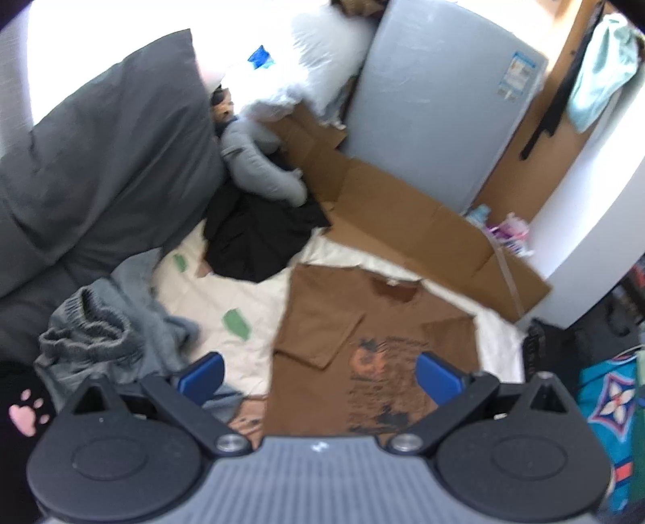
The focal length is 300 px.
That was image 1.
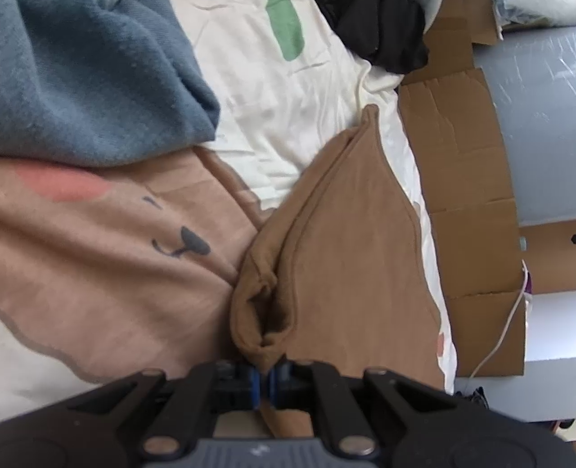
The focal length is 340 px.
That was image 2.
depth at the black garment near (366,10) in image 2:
30.9 cm
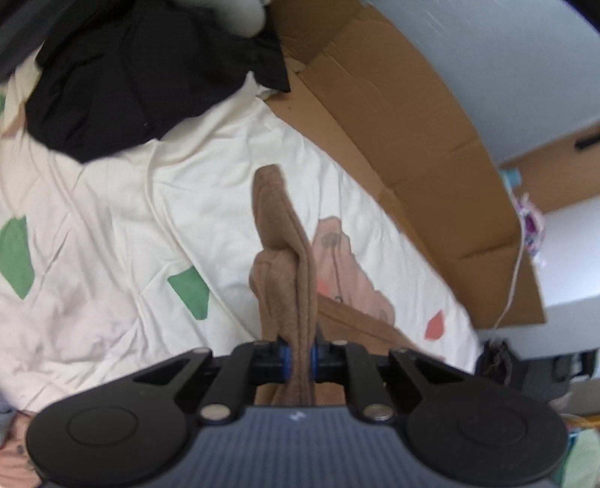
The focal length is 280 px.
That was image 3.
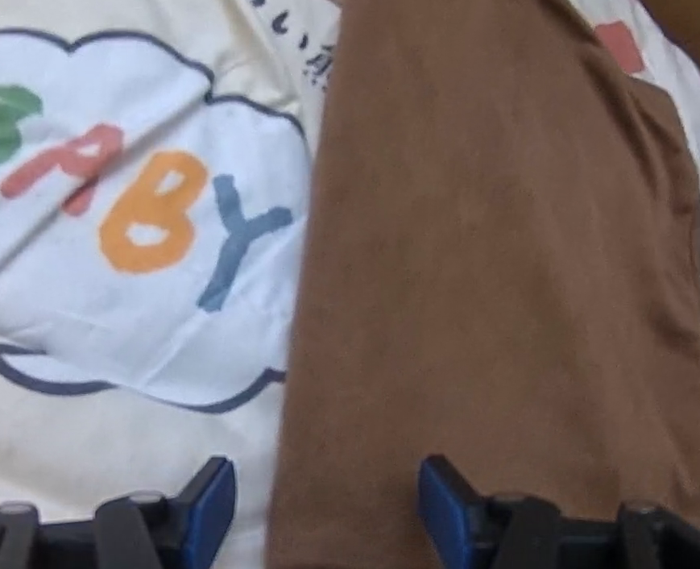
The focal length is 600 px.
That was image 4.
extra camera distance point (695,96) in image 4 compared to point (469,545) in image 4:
32.4 cm
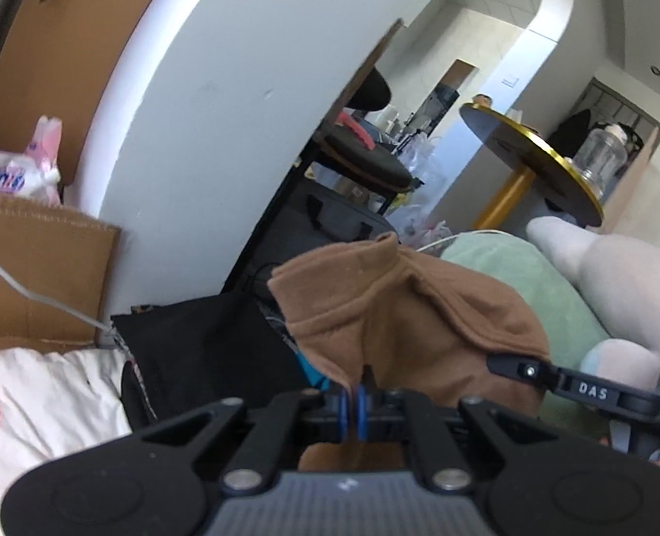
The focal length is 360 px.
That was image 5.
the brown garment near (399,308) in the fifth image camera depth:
16.6 cm
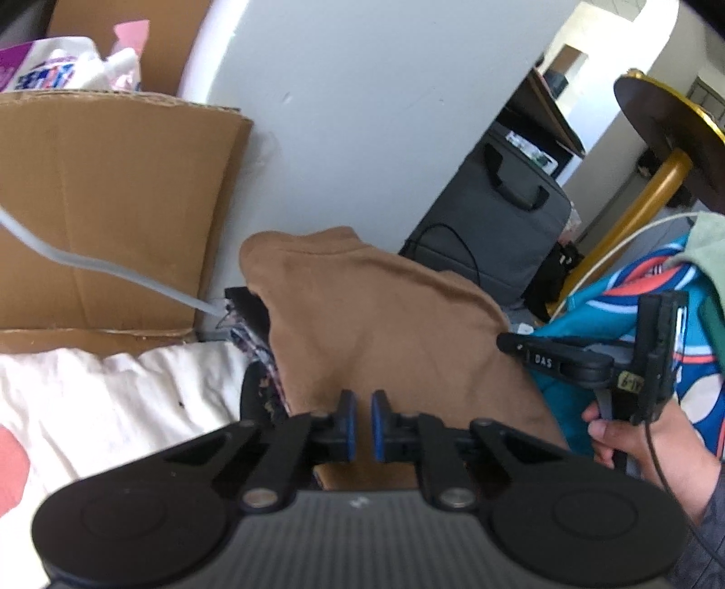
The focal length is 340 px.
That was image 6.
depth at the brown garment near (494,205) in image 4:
22.1 cm
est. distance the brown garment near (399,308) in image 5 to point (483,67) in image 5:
358.5 cm
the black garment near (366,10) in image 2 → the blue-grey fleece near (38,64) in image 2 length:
35.2 cm
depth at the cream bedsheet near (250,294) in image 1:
62.1 cm
